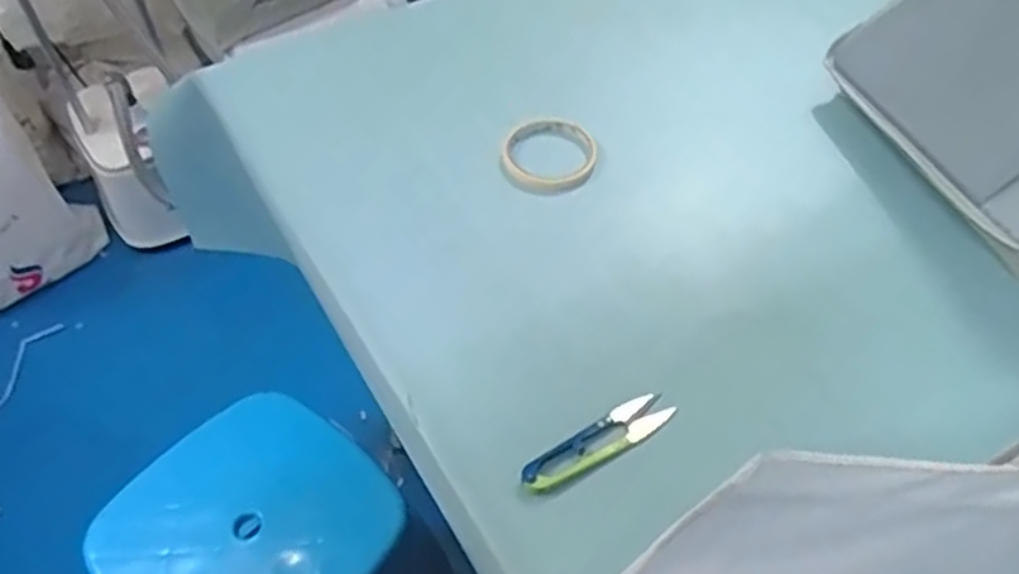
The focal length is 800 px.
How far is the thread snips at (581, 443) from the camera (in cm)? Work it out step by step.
Edge pixels: (530, 489), (676, 406)
True size ~ 11.4 cm
Size in the image = sqrt((676 - 530)**2 + (489 - 406)**2) = 168 px
Distance = focal length * true size / size in the image = 800 * 11.4 / 168 = 54.3 cm
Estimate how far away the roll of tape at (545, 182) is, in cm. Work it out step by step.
Edge pixels: (499, 157), (597, 157)
True size ~ 9.0 cm
Size in the image = 597 - 499 = 98 px
Distance = focal length * true size / size in the image = 800 * 9.0 / 98 = 73.5 cm
